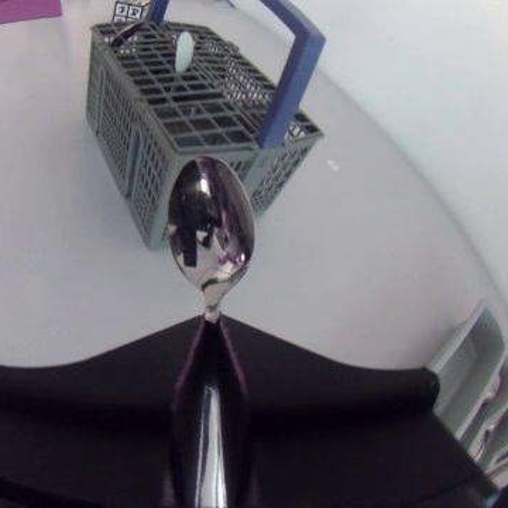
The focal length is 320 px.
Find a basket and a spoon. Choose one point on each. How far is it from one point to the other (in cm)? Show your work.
Basket: at (170, 117), depth ~ 21.6 cm
Spoon: at (210, 213), depth ~ 9.0 cm
Offset across the image ~ 8.5 cm
Depth offset = 21.6 - 9.0 = 12.6 cm
Distance = sqrt(offset across the image**2 + depth offset**2) = sqrt(8.5**2 + 12.6**2) = 15.2 cm
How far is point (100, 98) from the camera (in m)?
0.290
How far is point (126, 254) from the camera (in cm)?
27.4
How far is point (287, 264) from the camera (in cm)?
32.4
